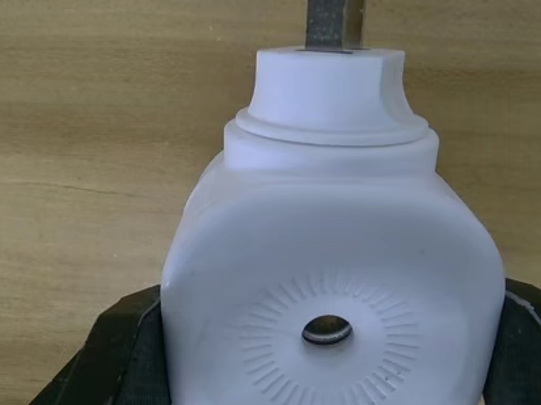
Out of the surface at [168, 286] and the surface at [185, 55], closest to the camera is the surface at [168, 286].
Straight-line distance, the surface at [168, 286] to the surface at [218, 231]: 13 millimetres.
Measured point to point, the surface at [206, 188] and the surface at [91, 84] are 54 millimetres apart.
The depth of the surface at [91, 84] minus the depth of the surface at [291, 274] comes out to 44 millimetres.
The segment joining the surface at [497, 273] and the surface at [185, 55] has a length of 81 millimetres.
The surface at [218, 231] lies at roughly 77 millimetres from the camera.
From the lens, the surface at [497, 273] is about 81 millimetres away.
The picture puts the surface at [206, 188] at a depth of 87 millimetres.
